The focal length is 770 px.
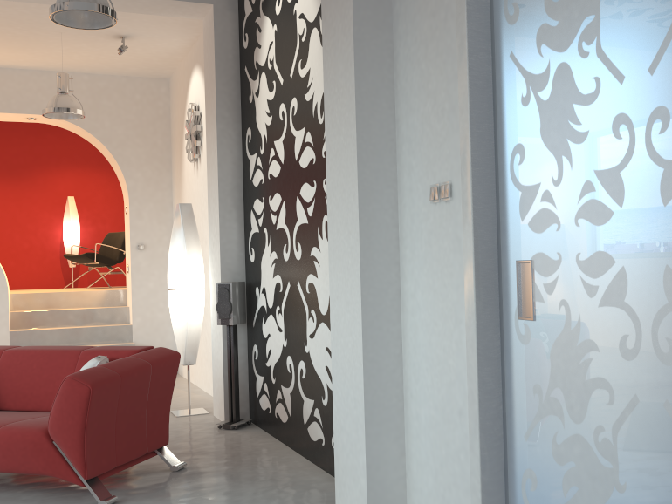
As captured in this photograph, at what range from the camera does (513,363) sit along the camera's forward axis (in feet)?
9.47

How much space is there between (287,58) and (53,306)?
18.0ft

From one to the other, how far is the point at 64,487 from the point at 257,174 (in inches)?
99.8

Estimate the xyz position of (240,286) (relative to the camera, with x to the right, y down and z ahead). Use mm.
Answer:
(-733, 265, 5969)

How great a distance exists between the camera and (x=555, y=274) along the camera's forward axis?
104 inches

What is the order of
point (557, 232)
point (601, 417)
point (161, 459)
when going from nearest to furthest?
point (601, 417), point (557, 232), point (161, 459)

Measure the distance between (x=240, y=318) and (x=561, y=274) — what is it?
12.1 feet

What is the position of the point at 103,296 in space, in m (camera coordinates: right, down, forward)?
(-2.81, 0.53, 9.44)

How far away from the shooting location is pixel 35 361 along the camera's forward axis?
496 cm

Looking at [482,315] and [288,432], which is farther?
[288,432]

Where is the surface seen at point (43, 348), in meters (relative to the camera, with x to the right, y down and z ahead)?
(-1.89, 0.62, 5.06)

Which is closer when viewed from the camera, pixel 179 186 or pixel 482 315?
pixel 482 315

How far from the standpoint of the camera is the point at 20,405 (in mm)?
4891

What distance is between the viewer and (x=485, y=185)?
296 cm

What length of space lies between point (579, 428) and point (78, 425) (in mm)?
2632

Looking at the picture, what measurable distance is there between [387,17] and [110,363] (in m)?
2.43

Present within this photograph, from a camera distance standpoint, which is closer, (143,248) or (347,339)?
(347,339)

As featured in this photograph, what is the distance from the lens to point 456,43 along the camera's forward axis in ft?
10.0

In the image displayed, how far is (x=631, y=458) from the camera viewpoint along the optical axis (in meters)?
2.31

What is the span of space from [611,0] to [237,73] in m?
4.22

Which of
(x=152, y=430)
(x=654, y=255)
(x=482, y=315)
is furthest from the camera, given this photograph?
(x=152, y=430)

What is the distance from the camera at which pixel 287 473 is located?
4536mm

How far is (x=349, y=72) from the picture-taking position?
11.7ft
